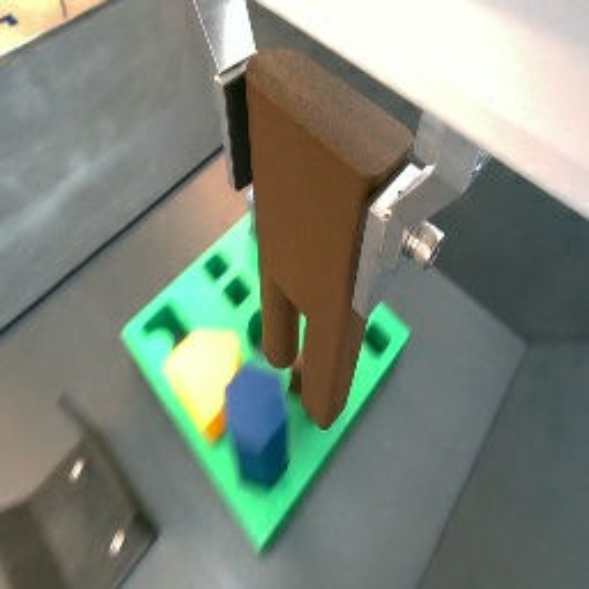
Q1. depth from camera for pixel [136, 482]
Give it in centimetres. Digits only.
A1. 37.9

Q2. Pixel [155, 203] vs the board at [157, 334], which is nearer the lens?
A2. board at [157, 334]

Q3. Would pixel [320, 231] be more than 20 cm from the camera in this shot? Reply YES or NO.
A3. NO

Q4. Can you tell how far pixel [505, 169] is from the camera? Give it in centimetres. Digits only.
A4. 38.8

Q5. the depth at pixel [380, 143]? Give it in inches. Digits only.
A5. 4.4

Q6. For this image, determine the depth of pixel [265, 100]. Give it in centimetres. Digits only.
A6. 12.7

